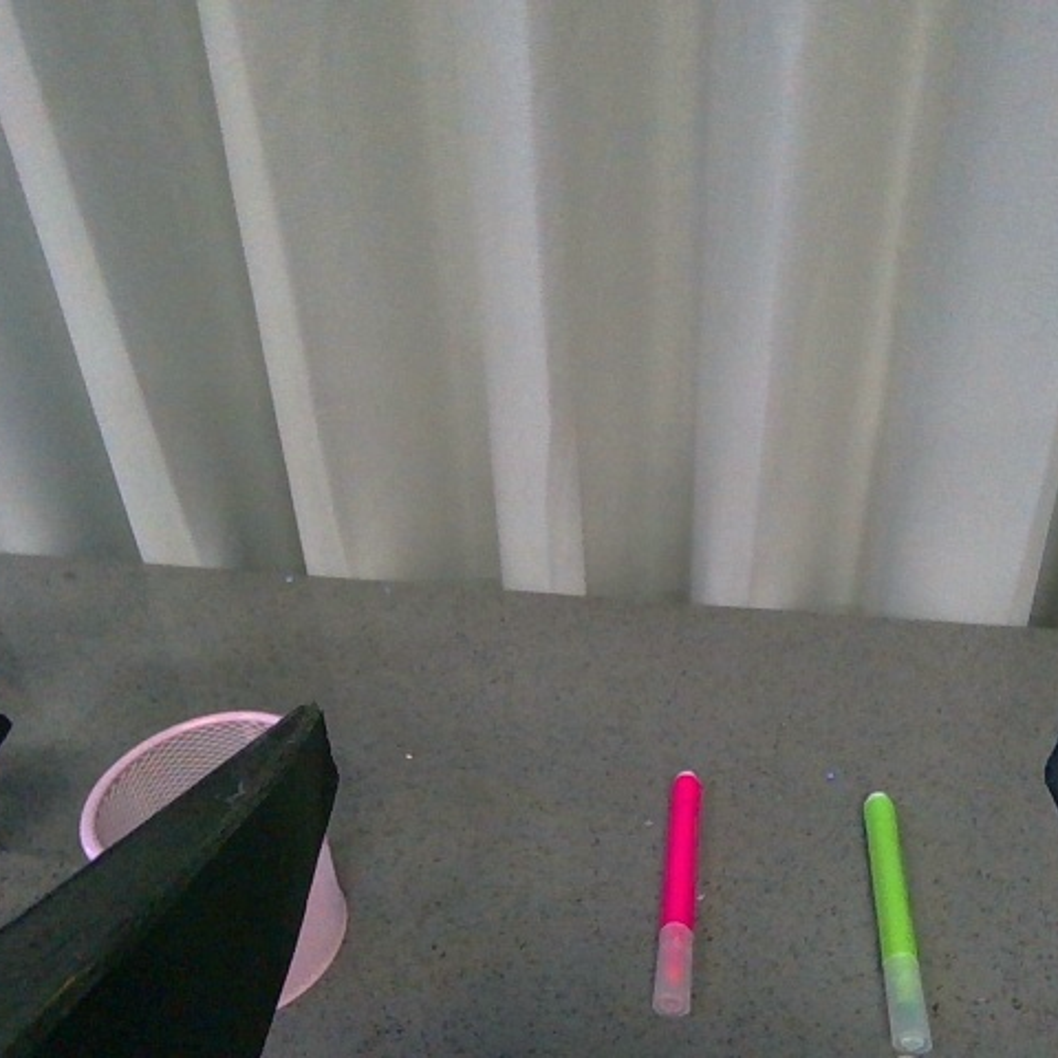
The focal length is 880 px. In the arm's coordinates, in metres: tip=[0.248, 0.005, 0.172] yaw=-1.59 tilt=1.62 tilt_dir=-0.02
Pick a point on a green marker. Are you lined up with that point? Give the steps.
Green marker: at (893, 913)
Going straight down, the gripper lands: below the image
Gap right in the image ≈ 0.114 m
Gap up in the image ≈ 0.195 m
Image right, in the arm's axes = (cos(yaw), sin(yaw)) = (cos(-1.59), sin(-1.59)) = (-0.019, -1.000)
Image up, in the arm's axes = (-sin(yaw), cos(yaw)) = (1.000, -0.019)
Move = gap right · image right + gap up · image up = 0.114 · (-0.019, -1.000) + 0.195 · (1.000, -0.019) = (0.193, -0.118) m
Target = tip + move = (0.248, 0.005) + (0.193, -0.118) = (0.441, -0.113) m
Length of the move = √(0.193² + (-0.118)²) = 0.226 m
Lined up (within 0.02 m)? 0.226 ≥ 0.02, so no
